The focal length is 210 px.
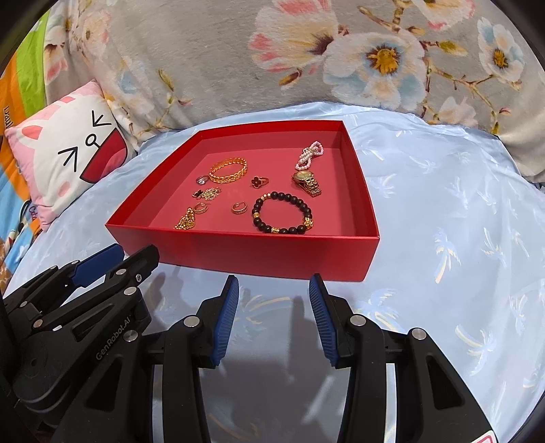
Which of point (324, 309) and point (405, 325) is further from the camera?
point (405, 325)

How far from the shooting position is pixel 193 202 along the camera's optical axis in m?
0.250

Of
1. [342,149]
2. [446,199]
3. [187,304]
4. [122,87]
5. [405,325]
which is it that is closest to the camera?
[405,325]

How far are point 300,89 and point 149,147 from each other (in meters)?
0.410

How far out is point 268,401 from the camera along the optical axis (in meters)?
0.095

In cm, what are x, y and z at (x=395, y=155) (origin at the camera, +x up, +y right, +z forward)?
(11.1, 18.3, 26.5)

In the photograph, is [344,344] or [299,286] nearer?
[344,344]

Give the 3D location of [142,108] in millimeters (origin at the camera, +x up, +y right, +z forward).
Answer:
(330, -358, 425)

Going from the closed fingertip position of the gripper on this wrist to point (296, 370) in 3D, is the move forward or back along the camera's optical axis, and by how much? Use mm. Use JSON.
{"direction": "back", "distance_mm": 21}

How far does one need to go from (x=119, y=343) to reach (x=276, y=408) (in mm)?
94

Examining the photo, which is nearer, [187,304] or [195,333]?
[195,333]

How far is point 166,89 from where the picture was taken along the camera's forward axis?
381mm

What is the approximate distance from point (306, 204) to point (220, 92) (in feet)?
1.213

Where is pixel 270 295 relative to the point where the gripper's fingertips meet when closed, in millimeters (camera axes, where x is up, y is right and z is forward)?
(-12, -3, 22)

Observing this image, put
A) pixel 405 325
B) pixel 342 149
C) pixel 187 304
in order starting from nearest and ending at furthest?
pixel 405 325 < pixel 187 304 < pixel 342 149

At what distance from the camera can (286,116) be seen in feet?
1.265

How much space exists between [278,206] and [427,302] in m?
0.171

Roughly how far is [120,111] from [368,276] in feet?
2.414

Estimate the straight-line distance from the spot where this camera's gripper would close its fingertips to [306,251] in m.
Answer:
0.030

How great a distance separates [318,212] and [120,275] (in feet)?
0.591

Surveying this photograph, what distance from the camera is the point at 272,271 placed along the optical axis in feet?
0.508

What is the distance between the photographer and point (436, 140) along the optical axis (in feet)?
0.874

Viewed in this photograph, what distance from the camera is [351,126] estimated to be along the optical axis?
0.309m

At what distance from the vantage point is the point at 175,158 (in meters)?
0.272

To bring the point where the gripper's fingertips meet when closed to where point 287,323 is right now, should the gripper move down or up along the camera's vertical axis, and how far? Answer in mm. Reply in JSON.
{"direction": "down", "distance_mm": 28}

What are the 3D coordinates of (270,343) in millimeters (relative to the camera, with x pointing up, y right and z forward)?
(-75, -2, 124)

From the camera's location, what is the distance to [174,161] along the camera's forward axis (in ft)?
0.886
